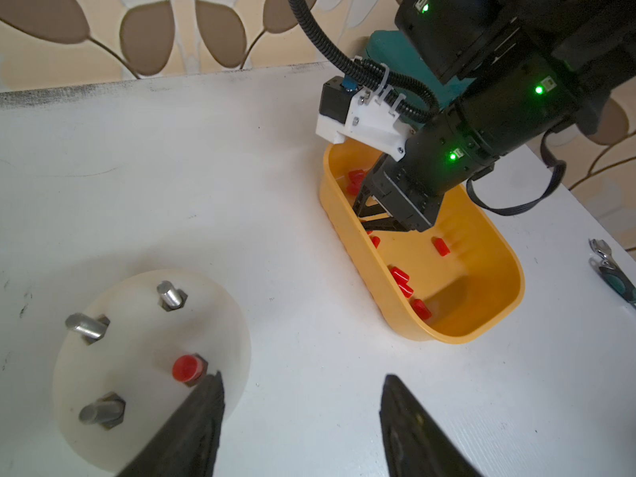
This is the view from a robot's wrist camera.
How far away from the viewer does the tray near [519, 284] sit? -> In this image, the depth of the tray near [519, 284] is roughly 0.296 meters.
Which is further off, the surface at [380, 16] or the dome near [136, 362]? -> Comparing the surface at [380, 16] with the dome near [136, 362], the object at greater depth is the surface at [380, 16].
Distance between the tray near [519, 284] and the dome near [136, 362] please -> The real-world distance between the tray near [519, 284] and the dome near [136, 362] is approximately 0.348 meters.
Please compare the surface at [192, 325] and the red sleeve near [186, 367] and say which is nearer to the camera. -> Of the surface at [192, 325] and the red sleeve near [186, 367], the camera is closer to the red sleeve near [186, 367].
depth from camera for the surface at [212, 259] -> The camera is separated from the surface at [212, 259] by 0.282 meters.
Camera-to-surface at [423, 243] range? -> Seen from the camera, the surface at [423, 243] lies at a depth of 0.366 meters.
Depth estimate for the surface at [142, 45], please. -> From where the picture was taken, the surface at [142, 45] is about 0.356 meters away.
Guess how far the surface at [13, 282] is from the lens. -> The distance between the lens and the surface at [13, 282] is 0.224 meters.
